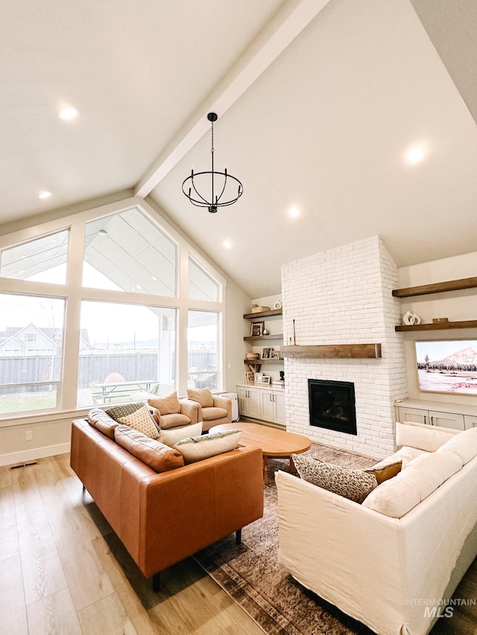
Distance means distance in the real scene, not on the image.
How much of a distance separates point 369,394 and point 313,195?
115 inches

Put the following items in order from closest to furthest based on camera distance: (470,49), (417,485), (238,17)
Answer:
(470,49)
(417,485)
(238,17)

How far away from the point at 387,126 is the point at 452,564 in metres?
3.71

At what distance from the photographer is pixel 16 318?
14.4 feet

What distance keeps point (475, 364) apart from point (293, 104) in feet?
12.5

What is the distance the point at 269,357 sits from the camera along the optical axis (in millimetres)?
6633

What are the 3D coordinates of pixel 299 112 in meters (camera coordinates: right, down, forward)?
(0.69, -2.33, 3.46)

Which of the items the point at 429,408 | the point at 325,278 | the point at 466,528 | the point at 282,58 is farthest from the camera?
the point at 325,278

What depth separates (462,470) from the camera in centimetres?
186

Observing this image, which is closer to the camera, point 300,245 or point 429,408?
point 429,408

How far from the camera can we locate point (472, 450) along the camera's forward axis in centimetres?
208

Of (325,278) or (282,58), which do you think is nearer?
(282,58)

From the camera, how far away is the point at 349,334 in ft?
15.2

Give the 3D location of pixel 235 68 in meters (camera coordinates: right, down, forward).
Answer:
(-0.03, -2.51, 3.07)

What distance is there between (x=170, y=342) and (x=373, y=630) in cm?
504

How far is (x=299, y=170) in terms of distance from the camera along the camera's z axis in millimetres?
4059

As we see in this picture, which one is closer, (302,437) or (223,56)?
(223,56)

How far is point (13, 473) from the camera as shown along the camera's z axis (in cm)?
371

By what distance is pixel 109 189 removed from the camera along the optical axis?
16.6 feet

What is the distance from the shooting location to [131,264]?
18.8 feet

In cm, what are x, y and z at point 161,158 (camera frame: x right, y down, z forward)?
(-112, -231, 443)

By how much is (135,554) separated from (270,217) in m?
4.50

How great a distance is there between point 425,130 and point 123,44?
292 cm
